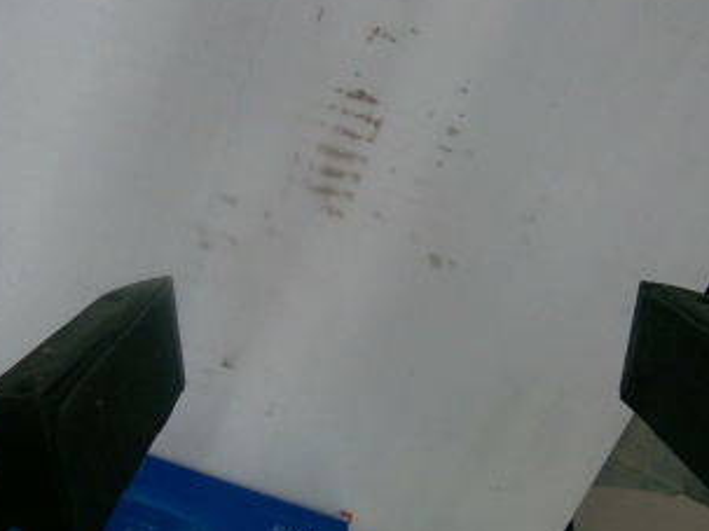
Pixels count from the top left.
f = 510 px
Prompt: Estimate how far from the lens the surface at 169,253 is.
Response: roughly 30.1 centimeters

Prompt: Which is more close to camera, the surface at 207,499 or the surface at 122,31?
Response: the surface at 122,31

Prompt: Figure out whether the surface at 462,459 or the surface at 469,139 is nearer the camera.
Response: the surface at 469,139

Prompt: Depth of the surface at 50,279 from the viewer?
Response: roughly 30.4 centimeters

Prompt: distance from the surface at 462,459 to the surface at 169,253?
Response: roughly 22.9 centimeters

